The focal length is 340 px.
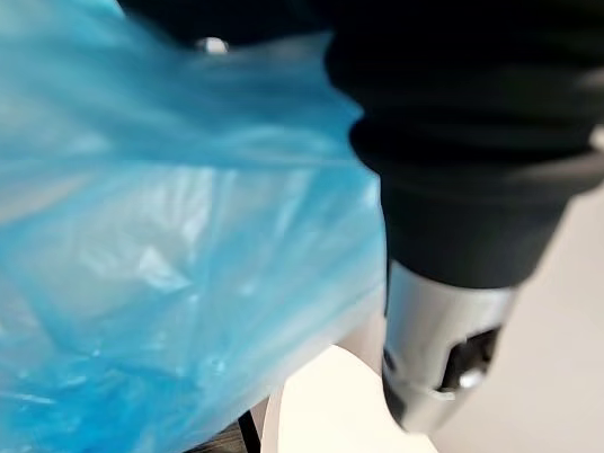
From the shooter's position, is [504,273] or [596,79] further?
[504,273]

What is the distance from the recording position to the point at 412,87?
69 mm

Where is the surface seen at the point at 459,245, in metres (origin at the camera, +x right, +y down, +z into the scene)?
(0.036, 0.004, 0.078)

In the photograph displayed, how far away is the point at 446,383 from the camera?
0.352 ft

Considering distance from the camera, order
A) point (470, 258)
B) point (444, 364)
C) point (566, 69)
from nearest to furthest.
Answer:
point (566, 69)
point (470, 258)
point (444, 364)

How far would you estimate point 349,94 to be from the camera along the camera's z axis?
0.239 ft

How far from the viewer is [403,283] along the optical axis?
0.294 ft

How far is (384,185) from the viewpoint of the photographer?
81 millimetres

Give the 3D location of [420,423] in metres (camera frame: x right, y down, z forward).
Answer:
(0.045, 0.074, 0.129)

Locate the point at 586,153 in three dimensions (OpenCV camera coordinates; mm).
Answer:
(53, -14, 65)

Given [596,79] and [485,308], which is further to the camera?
[485,308]

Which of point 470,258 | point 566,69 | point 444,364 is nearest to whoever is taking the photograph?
point 566,69

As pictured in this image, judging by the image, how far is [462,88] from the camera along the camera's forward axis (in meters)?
0.061

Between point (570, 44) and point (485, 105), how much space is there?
0.047 ft

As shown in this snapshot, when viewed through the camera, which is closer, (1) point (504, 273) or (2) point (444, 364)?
(1) point (504, 273)

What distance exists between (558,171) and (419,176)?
24 mm

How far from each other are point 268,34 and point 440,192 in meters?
0.049

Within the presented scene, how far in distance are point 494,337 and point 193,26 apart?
110 mm

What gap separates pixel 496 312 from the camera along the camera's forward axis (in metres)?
0.090

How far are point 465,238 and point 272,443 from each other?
288 mm

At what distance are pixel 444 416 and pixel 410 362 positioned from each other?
0.132 ft

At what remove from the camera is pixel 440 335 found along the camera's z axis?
9.3 centimetres

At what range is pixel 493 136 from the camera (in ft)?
0.215
